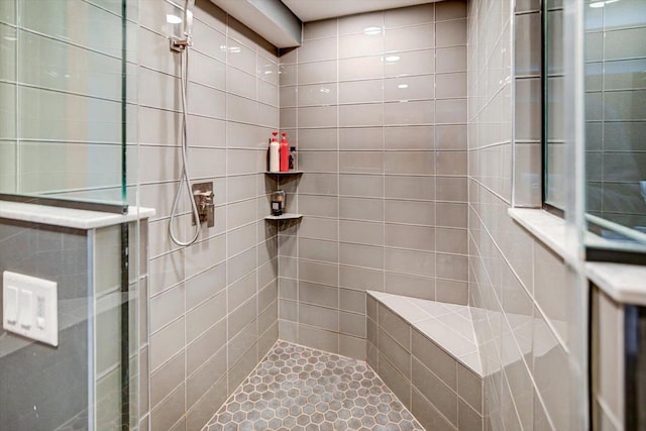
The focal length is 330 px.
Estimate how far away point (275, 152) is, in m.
2.299
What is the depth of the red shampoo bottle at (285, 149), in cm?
232.0
